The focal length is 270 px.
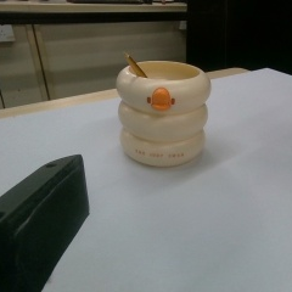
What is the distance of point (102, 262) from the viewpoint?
0.202m

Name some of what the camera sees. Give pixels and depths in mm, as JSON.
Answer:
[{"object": "cup", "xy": [163, 112], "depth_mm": 257}]

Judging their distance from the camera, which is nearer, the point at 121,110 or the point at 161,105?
the point at 161,105

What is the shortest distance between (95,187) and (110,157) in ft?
0.179

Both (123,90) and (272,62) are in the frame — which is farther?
(272,62)

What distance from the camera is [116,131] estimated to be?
375 mm

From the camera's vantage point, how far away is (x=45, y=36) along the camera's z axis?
1.374 m

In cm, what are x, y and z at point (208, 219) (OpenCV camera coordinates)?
(5.6, 6.6, 23.1)

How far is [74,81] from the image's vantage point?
1.543m

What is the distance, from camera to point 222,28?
4.650ft

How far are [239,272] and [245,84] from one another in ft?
1.494

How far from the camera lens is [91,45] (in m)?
1.506

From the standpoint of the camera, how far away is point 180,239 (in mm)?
215

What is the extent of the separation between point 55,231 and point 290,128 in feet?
1.284

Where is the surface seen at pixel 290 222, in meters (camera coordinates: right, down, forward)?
(0.130, 0.069, 0.222)

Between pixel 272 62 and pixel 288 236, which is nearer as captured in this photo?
pixel 288 236

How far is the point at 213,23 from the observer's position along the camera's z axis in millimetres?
1399

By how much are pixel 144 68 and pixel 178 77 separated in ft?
0.137
